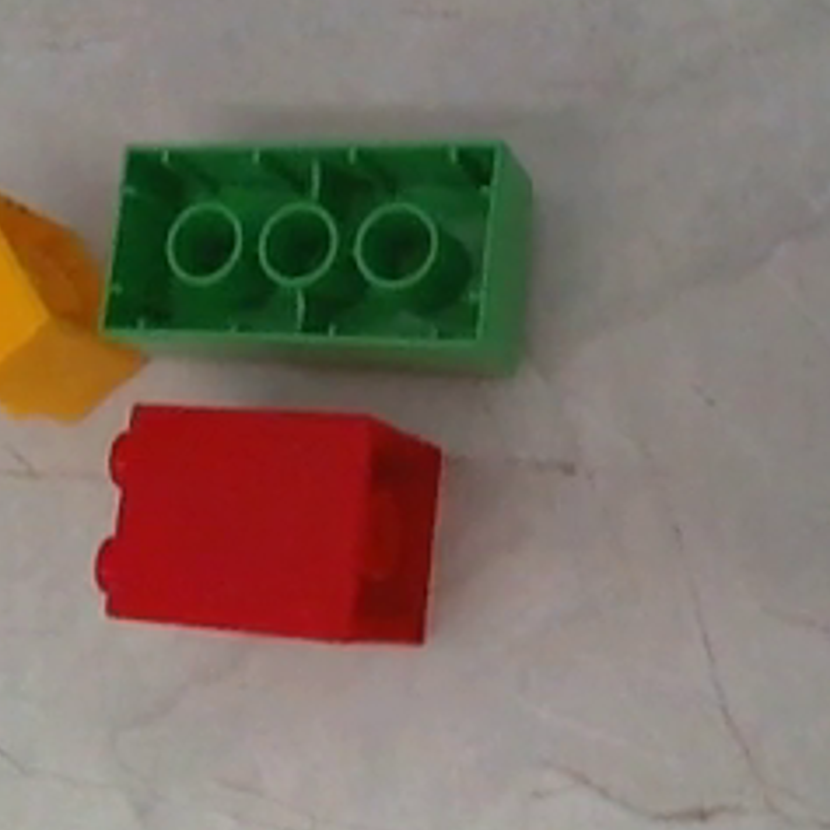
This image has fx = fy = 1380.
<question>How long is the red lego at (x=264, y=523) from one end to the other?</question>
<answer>I'd say 4.7 cm.</answer>
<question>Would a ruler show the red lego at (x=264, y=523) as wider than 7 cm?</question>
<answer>no</answer>
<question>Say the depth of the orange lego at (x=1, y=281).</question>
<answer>I'd estimate 21.4 cm.</answer>
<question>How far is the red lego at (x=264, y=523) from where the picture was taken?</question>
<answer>19.2 cm, roughly.</answer>
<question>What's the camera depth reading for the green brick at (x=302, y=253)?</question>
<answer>That's 21.8 cm.</answer>
